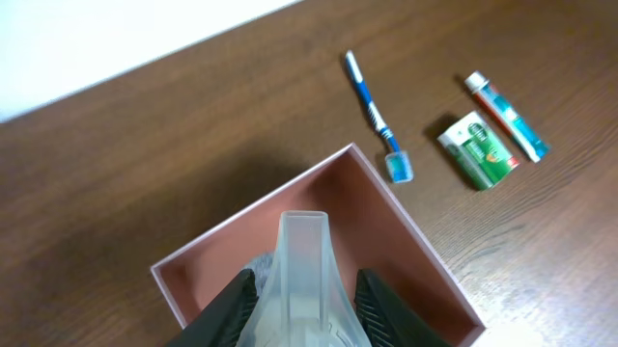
- Depth-wise, how much farther is point <573, 89> than point <223, 73>?
A: 25.8 cm
B: 8.6 cm
C: 14.9 cm
- B
- Which object, point <114, 89> or point <154, 284>, has more distance to the camera?
A: point <154, 284>
B: point <114, 89>
- B
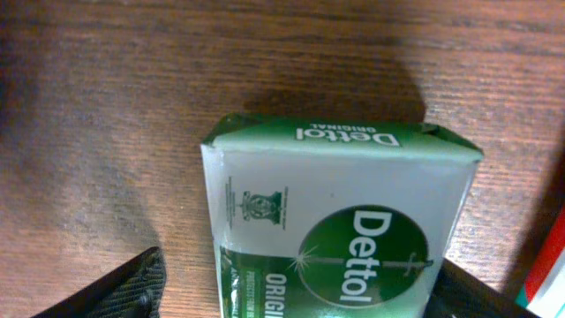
- Which object, point <191, 283> or point <333, 257>, has more distance to the camera?
A: point <333, 257>
B: point <191, 283>
- B
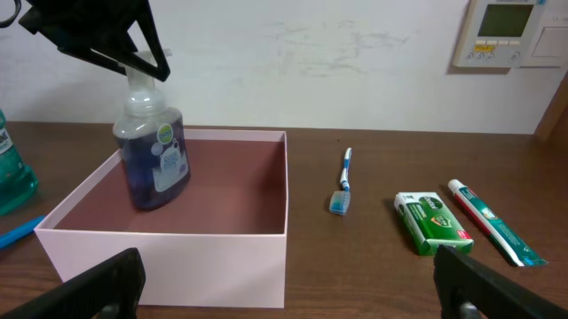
- Which object, point <312, 214> or point <65, 297>, has more distance to the camera?
A: point <312, 214>
B: point <65, 297>
- A
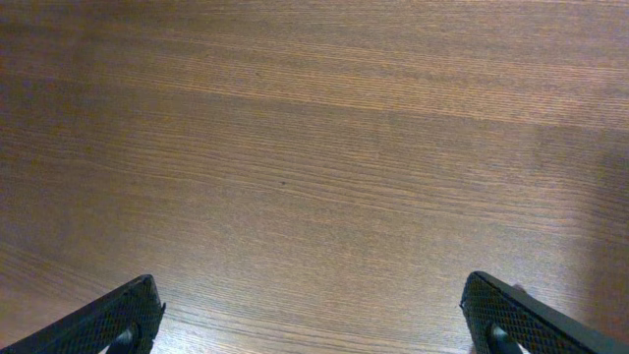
- Which object, point <145, 297> or point <46, 297>, has more distance to the camera?
A: point <46, 297>
B: point <145, 297>
- A
